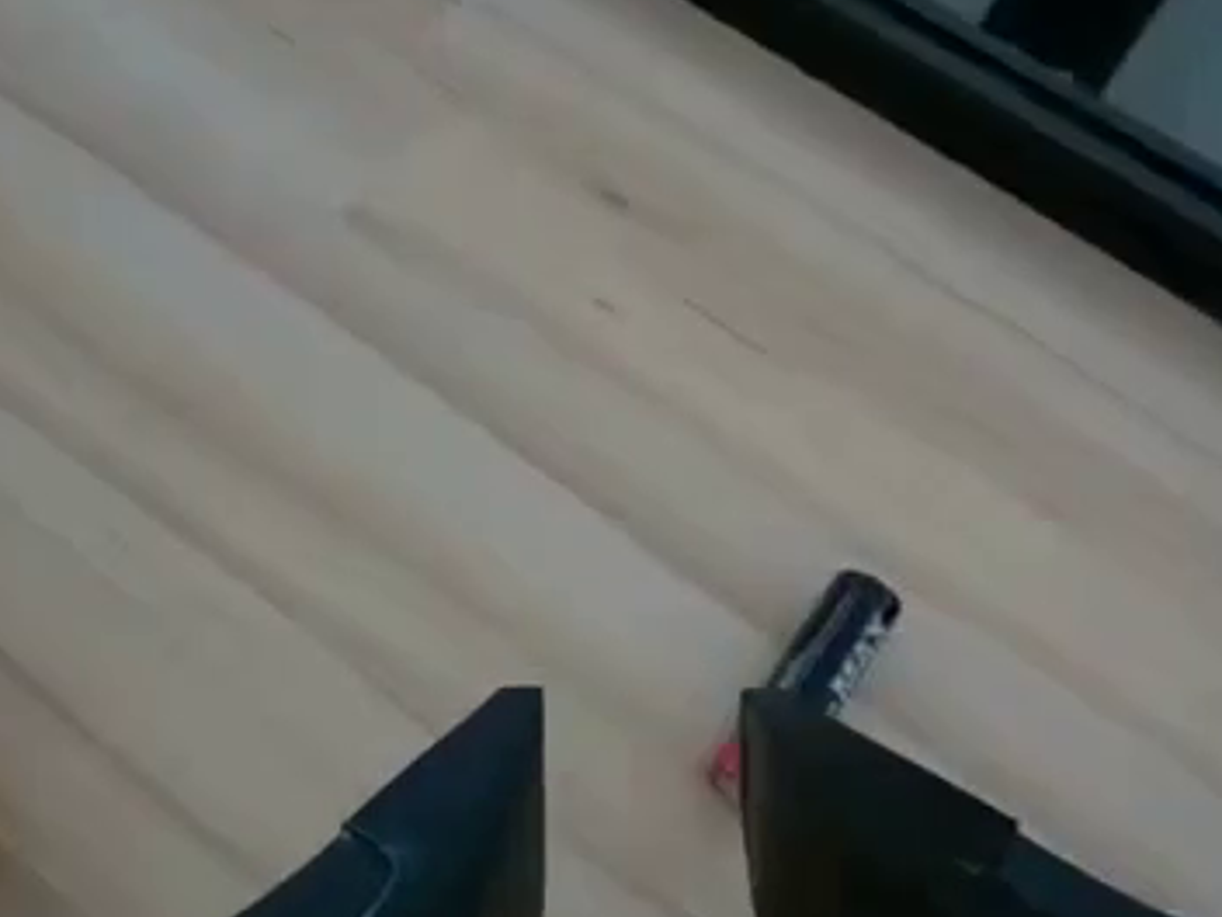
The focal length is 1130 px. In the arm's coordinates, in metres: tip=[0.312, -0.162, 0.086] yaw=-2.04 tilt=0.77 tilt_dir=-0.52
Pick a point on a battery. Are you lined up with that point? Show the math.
Battery: at (831, 644)
Where the gripper would land if lowered straight down: (558, 872)
Offset right in the picture ≈ 0.049 m
Offset up in the picture ≈ 0.040 m
Picture right, in the arm's axes = (cos(yaw), sin(yaw)) = (cos(-2.04), sin(-2.04)) = (-0.452, -0.892)
Picture up, in the arm's axes = (-sin(yaw), cos(yaw)) = (0.892, -0.452)
Move = offset right × picture right + offset up × picture up = 0.049 × (-0.452, -0.892) + 0.040 × (0.892, -0.452) = (0.014, -0.062) m
New position = tip + move = (0.312, -0.162) + (0.014, -0.062) = (0.326, -0.224) m
Distance to move = √(0.014² + (-0.062)²) = 0.064 m
Lined up (within 0.02 m)? 0.064 ≥ 0.02, so no
